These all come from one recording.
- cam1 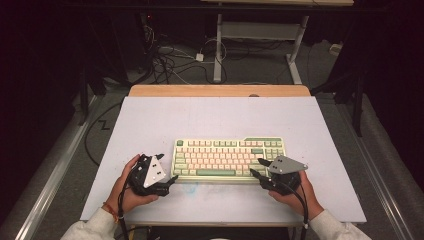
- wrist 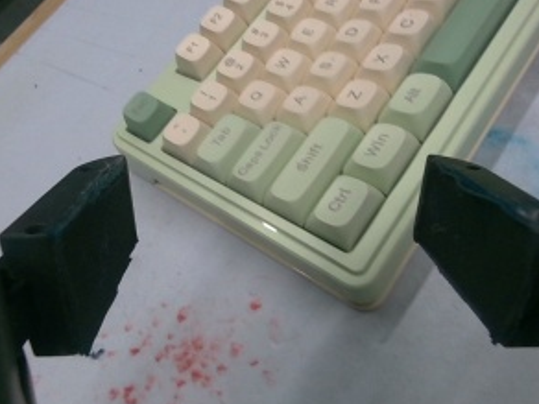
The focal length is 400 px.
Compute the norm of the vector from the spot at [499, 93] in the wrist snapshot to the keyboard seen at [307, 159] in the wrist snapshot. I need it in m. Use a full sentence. The real-world distance between the spot at [499, 93] in the wrist snapshot and the keyboard seen at [307, 159] in the wrist snapshot is approximately 0.074 m.
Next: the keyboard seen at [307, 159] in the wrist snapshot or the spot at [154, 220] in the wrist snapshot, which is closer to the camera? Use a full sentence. Comparing the keyboard seen at [307, 159] in the wrist snapshot with the spot at [154, 220] in the wrist snapshot, the nearer to the camera is the keyboard seen at [307, 159] in the wrist snapshot.
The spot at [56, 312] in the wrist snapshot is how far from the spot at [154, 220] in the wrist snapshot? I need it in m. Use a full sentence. The distance from the spot at [154, 220] in the wrist snapshot to the spot at [56, 312] in the wrist snapshot is 0.122 m.
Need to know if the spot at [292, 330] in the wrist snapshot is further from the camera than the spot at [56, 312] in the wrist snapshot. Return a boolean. true
